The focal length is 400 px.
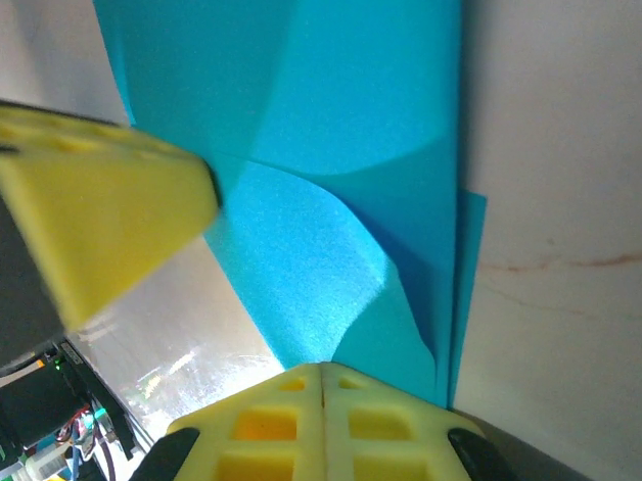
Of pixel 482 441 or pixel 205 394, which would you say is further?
pixel 205 394

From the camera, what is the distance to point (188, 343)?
0.154 m

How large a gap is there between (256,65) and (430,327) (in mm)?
54

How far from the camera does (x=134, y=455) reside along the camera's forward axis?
0.365 m

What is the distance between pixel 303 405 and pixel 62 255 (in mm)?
51

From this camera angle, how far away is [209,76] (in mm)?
81

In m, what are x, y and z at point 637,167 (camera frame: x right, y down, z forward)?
(0.032, -0.007, 0.040)

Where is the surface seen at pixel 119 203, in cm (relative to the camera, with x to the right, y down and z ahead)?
(-4.0, -0.7, 7.8)

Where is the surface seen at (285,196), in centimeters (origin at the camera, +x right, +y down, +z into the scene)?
(-0.7, -0.9, 7.9)

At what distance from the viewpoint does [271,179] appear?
3.15 inches

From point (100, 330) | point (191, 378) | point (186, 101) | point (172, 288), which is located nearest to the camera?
point (186, 101)

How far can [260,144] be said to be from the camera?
78mm

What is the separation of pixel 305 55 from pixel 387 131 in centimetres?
1.9

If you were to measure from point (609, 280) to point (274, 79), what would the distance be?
5.7cm

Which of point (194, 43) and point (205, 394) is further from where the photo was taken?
point (205, 394)

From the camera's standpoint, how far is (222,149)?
3.45 inches

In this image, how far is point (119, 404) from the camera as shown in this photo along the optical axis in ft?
1.109

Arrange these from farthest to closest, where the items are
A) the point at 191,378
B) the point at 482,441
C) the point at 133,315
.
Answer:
the point at 133,315, the point at 191,378, the point at 482,441

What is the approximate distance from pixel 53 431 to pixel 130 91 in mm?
398

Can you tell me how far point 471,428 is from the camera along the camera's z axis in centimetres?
6.4

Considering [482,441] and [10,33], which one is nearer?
[482,441]

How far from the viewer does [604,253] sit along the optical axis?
0.148 feet
